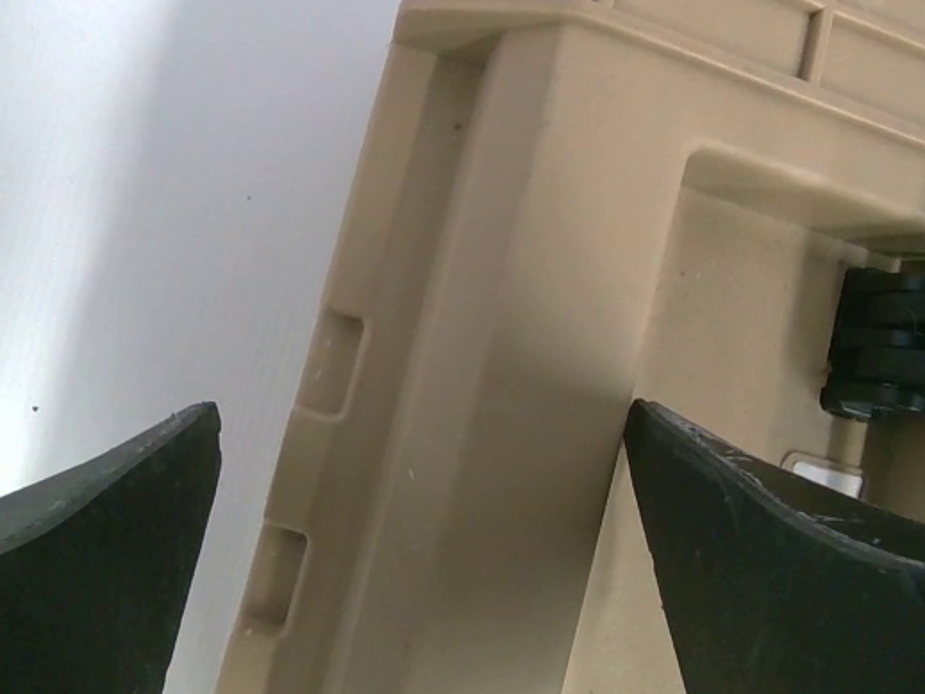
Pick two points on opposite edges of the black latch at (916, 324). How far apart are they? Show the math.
Real size ~ 2.8 cm
Edge pixels: (906, 411), (923, 275)
Size in pixels = sqrt((923 - 906)**2 + (411 - 275)**2) = 137 px
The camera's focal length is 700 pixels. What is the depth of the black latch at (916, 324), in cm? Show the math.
Distance = focal length * real size / size in pixels = 700 * 2.8 / 137 = 14.3 cm
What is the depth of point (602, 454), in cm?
12.6
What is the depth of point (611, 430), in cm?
12.6
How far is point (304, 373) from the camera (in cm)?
14.8
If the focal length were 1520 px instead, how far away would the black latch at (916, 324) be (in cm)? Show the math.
Distance = focal length * real size / size in pixels = 1520 * 2.8 / 137 = 31.1 cm
